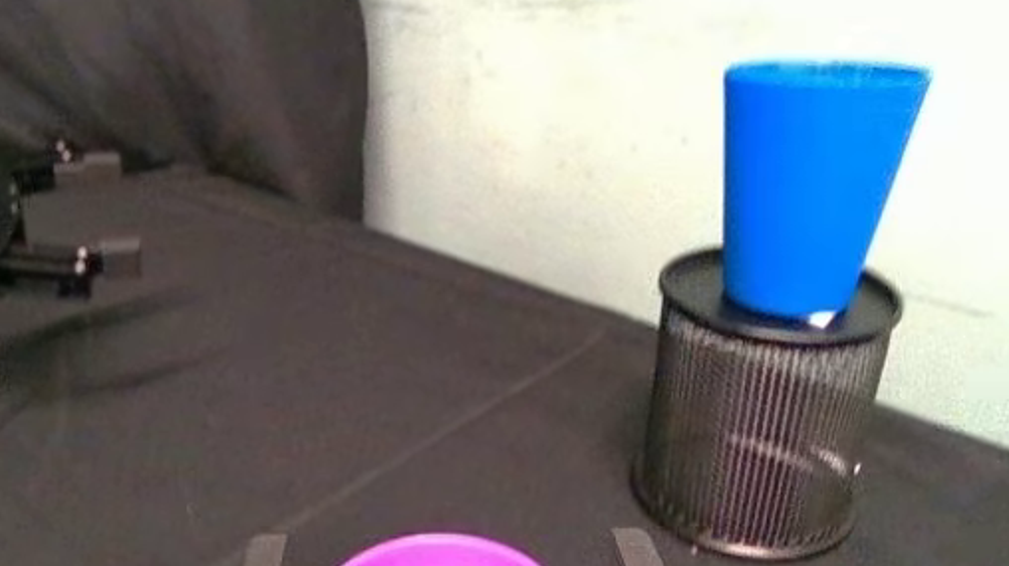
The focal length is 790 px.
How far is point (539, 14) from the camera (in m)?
0.81
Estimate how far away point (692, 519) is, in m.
0.30
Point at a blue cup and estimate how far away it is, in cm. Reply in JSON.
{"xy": [815, 130], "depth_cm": 23.9}
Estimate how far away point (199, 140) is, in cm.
85.4
